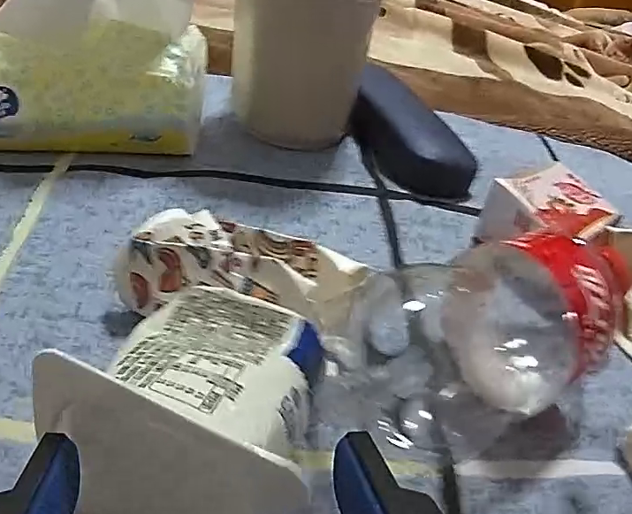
**Answer this for the image: the juice carton at 552,206 closer to the camera than the case at 409,141?**
Yes

**From where the camera is, is the crumpled wrapper at 217,257 the more distant one compared to the tissue box at 82,100?**
No

**Which of the overturned yogurt cup at 207,390 or the bin at 303,26 is the shorter distance from the camera? Answer in a sentence.**
That would be the overturned yogurt cup.

**ok so the plastic bottle at 501,335 and pixel 60,141, which one is further away from the camera in this shot
Answer in a sentence.**
Pixel 60,141 is further.

